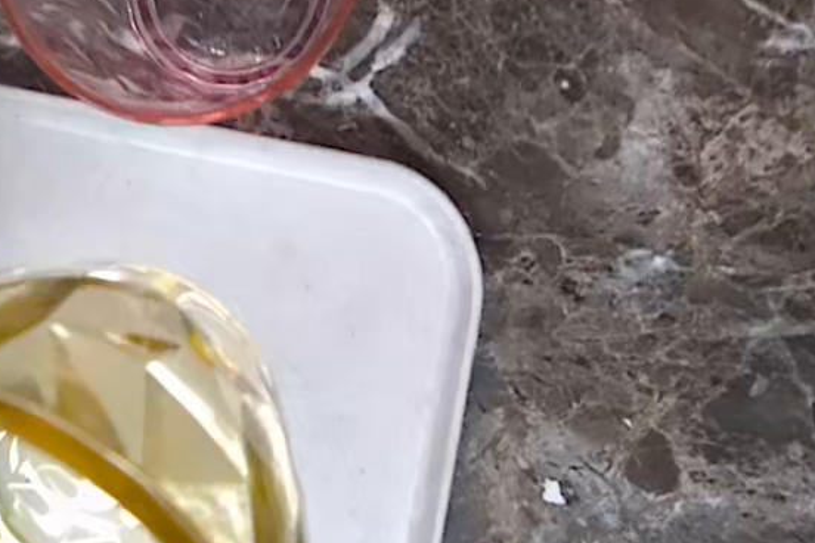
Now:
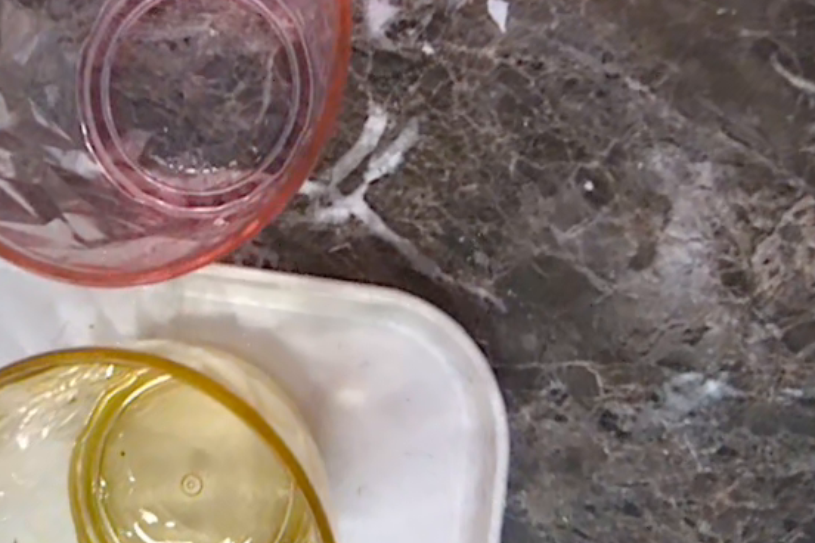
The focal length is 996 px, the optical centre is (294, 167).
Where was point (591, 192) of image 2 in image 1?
[566, 90]
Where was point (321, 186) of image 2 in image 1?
[332, 72]
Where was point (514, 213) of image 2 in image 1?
[499, 104]
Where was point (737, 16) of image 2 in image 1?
out of view
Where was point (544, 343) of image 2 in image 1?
[517, 218]
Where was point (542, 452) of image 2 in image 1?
[510, 310]
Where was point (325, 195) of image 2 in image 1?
[336, 80]
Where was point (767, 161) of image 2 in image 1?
[719, 71]
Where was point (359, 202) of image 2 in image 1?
[365, 88]
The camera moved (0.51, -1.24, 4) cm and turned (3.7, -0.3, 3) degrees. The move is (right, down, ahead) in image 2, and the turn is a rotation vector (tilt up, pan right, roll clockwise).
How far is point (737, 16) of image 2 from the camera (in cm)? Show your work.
In image 1: out of view, so can't triangulate
Depth by eye ≈ 25.3 cm
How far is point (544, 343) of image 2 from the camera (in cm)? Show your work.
In image 1: (517, 218)
Lens distortion: small, but non-square pixels can throw off triangulation
Depth by eye ≈ 25.4 cm
